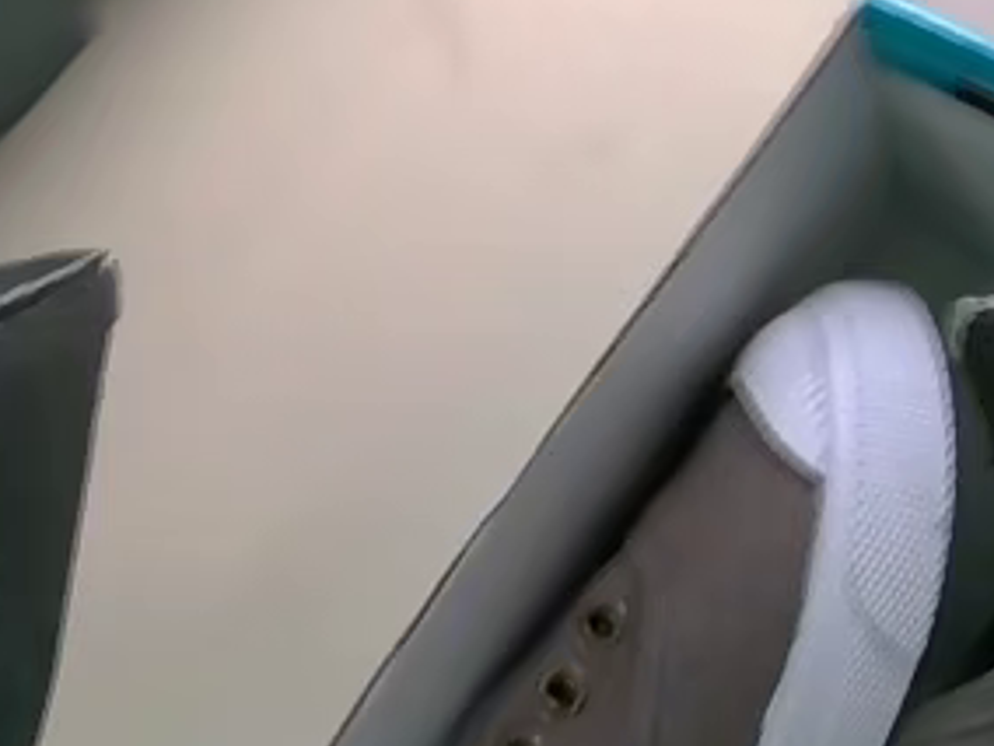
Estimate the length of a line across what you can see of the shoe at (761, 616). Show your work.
True span ≈ 5.3 cm
Endpoints: (637, 523), (897, 719)
Span in the image = √((897 - 637)² + (719 - 523)²) = 326 px
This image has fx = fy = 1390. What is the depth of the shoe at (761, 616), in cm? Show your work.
Distance from the camera = focal length × true span / span in the image = 1390 × 5.3 / 326 = 22.6 cm
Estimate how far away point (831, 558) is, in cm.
22.2
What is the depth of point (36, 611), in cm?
8.1
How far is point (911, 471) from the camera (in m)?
0.226
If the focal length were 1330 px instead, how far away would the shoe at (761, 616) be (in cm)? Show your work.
Distance from the camera = focal length × true span / span in the image = 1330 × 5.3 / 326 = 21.6 cm
